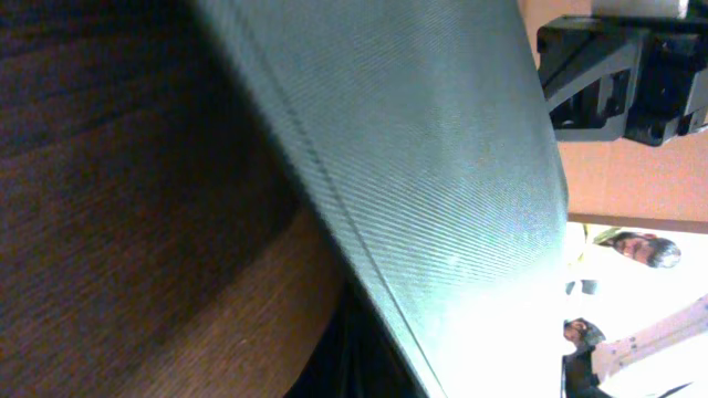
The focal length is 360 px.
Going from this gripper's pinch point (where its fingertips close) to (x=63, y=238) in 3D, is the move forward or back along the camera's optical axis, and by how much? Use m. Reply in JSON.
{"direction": "back", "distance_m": 0.028}

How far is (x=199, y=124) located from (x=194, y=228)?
0.087 feet

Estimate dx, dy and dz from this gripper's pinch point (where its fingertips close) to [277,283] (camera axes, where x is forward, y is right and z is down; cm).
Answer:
(2.4, -2.5, -0.6)

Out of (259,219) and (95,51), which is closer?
(95,51)

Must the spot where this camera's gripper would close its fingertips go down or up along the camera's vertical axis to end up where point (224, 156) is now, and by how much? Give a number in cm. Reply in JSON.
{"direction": "up", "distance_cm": 4.6}

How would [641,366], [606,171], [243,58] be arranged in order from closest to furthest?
[243,58] → [641,366] → [606,171]

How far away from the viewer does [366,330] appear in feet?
0.26

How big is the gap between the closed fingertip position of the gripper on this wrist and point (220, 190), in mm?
51

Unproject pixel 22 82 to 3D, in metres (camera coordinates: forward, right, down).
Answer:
(0.061, -0.057, -0.020)

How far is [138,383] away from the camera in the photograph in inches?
3.16

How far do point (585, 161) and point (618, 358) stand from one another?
1.769ft

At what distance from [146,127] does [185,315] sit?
4.7 cm

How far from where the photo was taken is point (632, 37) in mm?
200

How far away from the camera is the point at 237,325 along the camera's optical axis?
4.13 inches

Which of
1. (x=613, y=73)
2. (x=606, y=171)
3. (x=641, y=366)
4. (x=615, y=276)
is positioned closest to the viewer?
(x=613, y=73)

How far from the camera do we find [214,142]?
3.74 inches

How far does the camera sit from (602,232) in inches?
74.39

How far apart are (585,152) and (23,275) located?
3.216ft

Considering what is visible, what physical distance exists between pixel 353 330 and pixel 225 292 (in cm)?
4.3

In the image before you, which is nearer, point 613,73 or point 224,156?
point 224,156

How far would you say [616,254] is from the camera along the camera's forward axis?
6.207ft

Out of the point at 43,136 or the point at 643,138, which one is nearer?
the point at 43,136

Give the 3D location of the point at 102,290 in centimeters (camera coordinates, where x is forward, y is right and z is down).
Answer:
(7.3, -5.2, 1.9)

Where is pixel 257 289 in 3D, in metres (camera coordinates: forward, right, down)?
(0.111, -0.030, 0.028)

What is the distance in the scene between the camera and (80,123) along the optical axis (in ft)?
0.22

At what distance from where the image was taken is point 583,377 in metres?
0.46

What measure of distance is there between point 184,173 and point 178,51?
1.14 inches
